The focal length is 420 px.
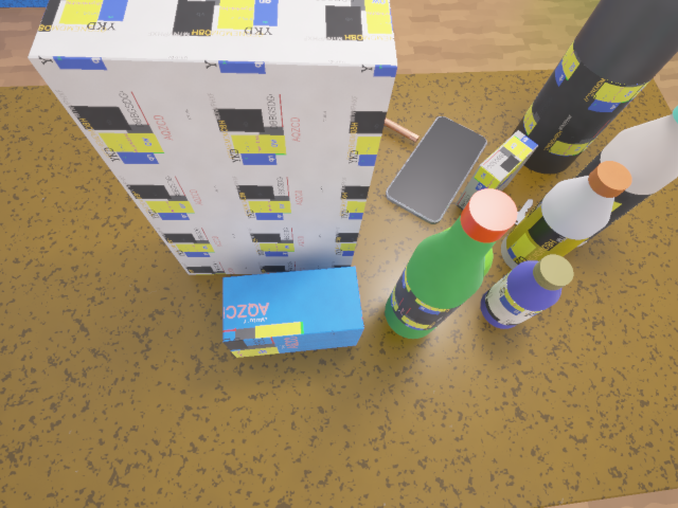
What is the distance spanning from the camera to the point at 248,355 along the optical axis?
0.43 metres

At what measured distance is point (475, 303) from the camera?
1.571 feet

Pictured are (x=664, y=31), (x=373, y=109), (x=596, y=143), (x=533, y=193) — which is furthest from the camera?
(x=596, y=143)

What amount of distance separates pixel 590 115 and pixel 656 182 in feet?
0.38

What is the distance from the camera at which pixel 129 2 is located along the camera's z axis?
0.22 meters

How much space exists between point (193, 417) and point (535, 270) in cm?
35.5

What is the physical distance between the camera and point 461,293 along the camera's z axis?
0.33 metres

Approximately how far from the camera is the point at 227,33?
217 mm

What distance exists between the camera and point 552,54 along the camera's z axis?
64.92 inches

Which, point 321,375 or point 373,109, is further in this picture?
point 321,375

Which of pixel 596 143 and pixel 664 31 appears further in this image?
pixel 596 143

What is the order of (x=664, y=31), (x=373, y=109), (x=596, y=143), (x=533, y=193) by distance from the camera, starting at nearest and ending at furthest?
(x=373, y=109) < (x=664, y=31) < (x=533, y=193) < (x=596, y=143)

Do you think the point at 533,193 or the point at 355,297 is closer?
the point at 355,297

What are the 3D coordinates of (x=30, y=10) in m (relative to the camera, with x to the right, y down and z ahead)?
(-1.160, -0.917, 1.569)

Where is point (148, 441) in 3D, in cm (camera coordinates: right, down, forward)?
(-18.2, 18.0, 40.1)

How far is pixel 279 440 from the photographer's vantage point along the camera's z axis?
0.41 m

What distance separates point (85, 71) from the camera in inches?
8.32

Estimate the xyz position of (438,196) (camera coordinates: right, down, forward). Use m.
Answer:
(0.124, -0.073, 0.525)

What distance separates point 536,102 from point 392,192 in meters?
0.21

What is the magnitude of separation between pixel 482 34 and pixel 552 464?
1701 millimetres

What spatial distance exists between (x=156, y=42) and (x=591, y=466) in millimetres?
512

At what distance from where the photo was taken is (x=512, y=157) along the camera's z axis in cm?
46.0

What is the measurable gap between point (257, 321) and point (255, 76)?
0.22 metres
